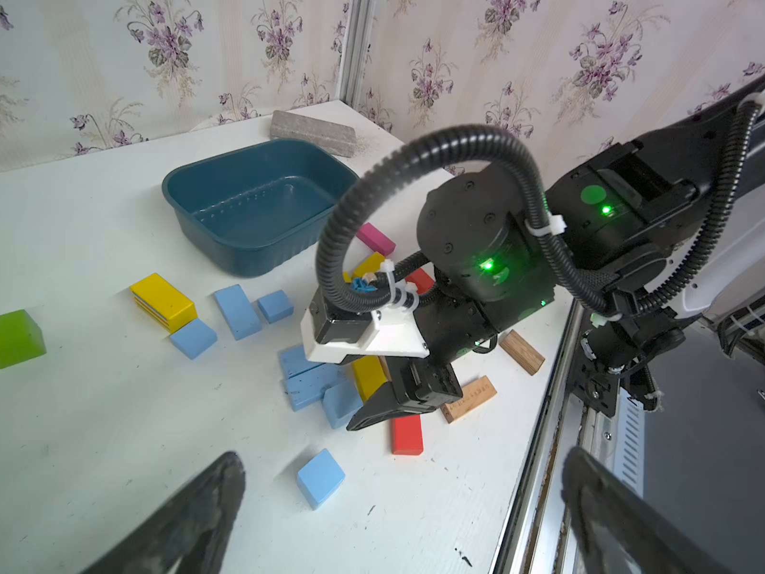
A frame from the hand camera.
Out of the blue building block at <320, 477> and the yellow block at <160, 300>, which is closer in?
the blue building block
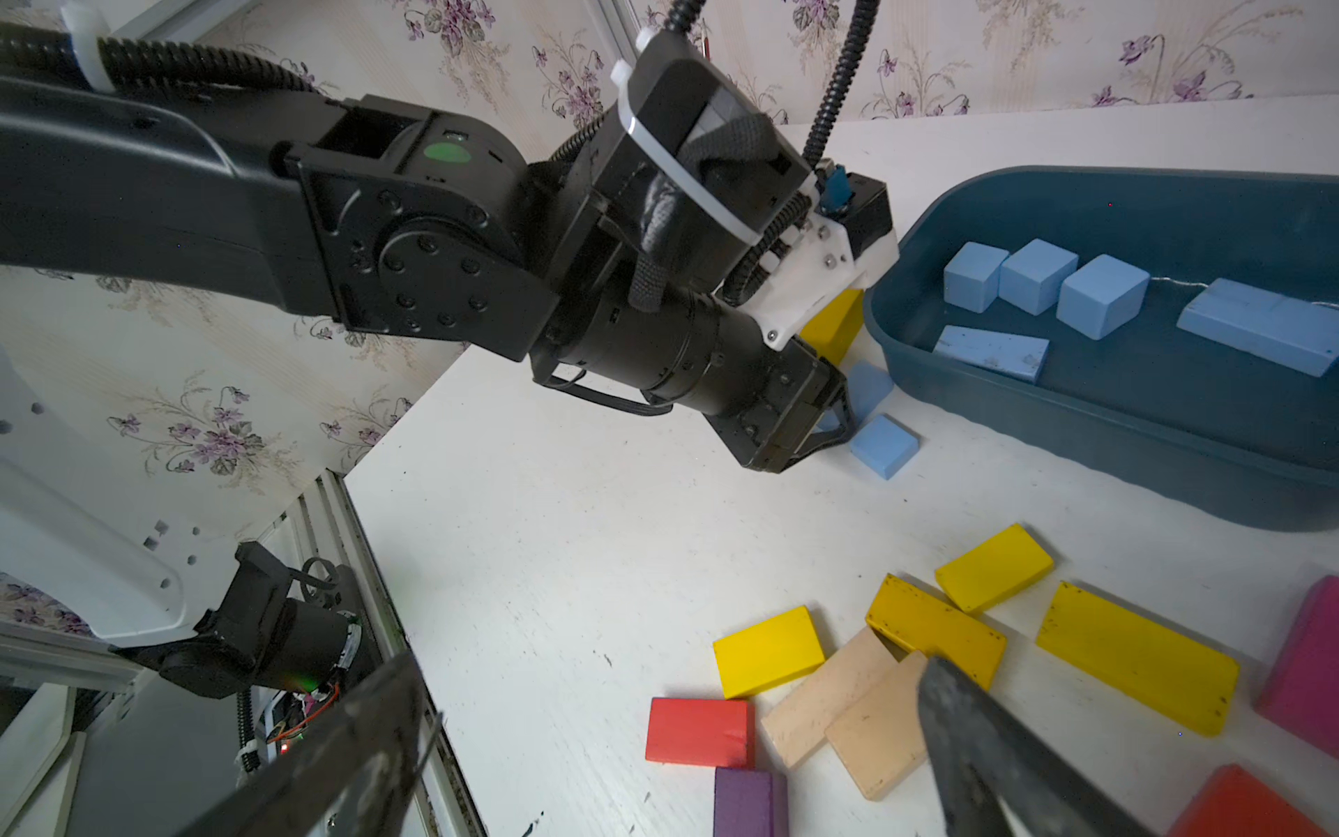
Out of the red block at <694, 730> and the purple block at <750, 806>, which is closer in?
the purple block
